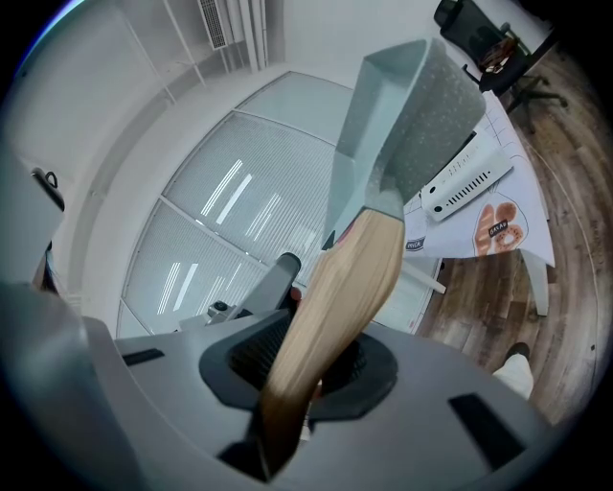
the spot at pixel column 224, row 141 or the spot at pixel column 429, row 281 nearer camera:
the spot at pixel column 429, row 281
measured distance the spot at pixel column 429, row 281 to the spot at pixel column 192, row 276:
168 cm
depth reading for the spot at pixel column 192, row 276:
87 cm
